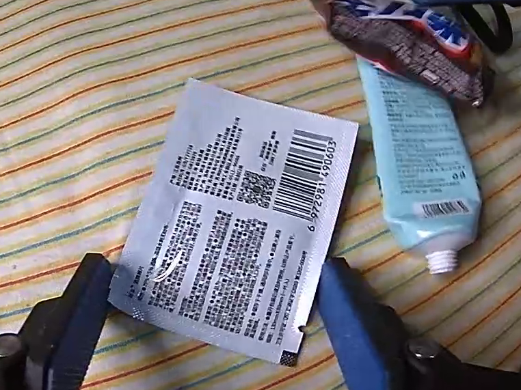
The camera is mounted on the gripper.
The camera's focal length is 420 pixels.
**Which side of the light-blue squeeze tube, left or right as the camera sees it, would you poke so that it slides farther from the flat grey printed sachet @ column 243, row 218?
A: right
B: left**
B

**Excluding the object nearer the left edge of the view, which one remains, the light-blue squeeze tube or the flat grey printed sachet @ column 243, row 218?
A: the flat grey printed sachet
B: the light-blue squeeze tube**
B

